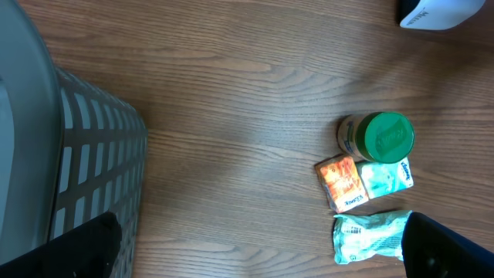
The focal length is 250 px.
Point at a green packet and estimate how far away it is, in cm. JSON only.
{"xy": [387, 178], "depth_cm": 36.8}
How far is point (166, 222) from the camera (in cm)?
38.4
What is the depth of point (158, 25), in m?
0.367
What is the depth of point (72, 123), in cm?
14.6
